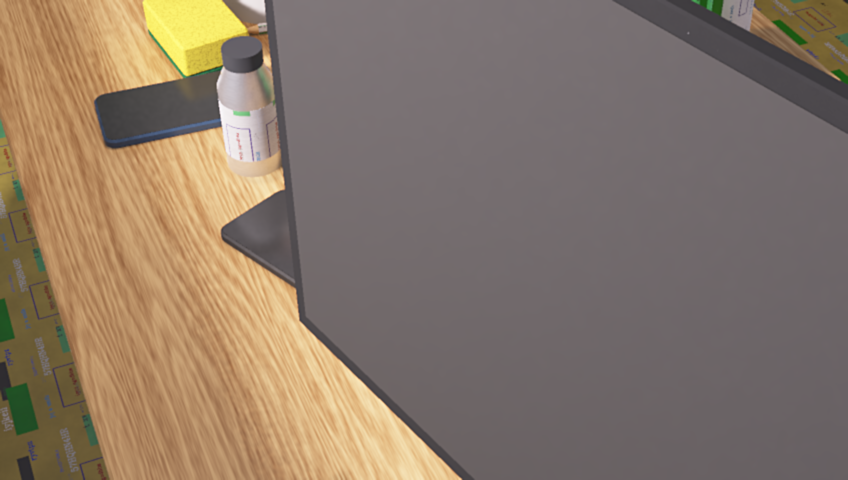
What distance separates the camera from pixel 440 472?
0.79 meters

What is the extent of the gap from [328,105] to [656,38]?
233mm

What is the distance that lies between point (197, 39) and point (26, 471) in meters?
0.95

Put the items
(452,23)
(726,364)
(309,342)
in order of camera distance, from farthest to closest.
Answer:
(309,342) → (452,23) → (726,364)

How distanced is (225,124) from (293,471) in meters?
0.30

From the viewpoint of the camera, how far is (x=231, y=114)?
3.183 ft

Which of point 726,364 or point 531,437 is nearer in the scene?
point 726,364

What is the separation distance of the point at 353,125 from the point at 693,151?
0.715 feet

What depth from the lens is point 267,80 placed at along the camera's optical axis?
0.96 meters

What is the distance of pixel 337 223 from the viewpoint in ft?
2.16

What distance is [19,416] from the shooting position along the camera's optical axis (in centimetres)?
189.5

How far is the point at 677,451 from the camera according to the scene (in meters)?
0.50

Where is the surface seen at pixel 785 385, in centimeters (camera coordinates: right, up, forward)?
(11.9, -4.8, 43.1)

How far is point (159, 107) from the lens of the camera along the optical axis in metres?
1.06

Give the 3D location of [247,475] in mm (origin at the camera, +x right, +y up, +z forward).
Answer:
(-106, -141, 787)

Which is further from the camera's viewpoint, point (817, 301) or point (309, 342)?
point (309, 342)

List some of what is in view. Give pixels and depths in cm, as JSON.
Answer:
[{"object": "bottle", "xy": [248, 109], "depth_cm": 96.5}, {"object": "sponge", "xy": [192, 32], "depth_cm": 109.9}]

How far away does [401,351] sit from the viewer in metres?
0.66
